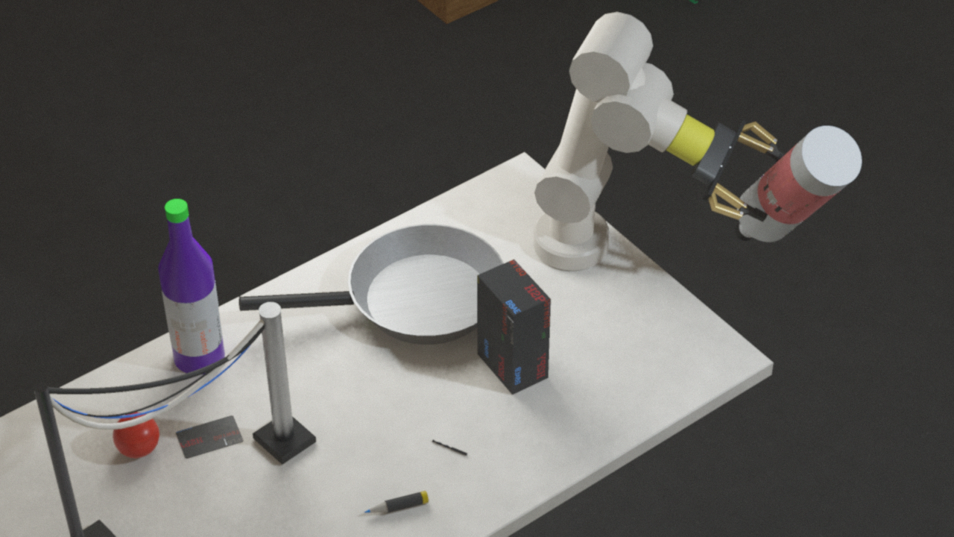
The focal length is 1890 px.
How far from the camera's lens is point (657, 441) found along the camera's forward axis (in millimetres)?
2707

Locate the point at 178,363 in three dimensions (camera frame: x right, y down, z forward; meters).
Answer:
(-0.438, 0.140, 2.773)

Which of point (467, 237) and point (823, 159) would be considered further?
point (467, 237)

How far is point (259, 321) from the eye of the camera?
8.187 feet

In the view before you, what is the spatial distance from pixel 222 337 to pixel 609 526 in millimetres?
1124

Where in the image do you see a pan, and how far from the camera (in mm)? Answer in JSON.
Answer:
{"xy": [409, 283], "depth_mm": 2903}

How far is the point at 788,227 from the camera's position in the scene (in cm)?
272.5

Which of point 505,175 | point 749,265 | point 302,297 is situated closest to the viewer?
point 302,297

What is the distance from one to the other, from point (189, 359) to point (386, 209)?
5.076ft

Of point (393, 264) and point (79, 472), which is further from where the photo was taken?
point (393, 264)

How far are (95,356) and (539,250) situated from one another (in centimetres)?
136.6

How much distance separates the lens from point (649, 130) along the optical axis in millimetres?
2658

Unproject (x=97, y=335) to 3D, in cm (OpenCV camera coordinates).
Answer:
(-80.1, 14.2, 398.4)

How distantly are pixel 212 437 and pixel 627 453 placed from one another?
23.24 inches

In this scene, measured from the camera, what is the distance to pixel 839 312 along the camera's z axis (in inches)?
158.50

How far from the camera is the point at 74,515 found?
2422 mm

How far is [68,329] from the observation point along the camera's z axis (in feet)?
13.119

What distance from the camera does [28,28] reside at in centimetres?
474.5
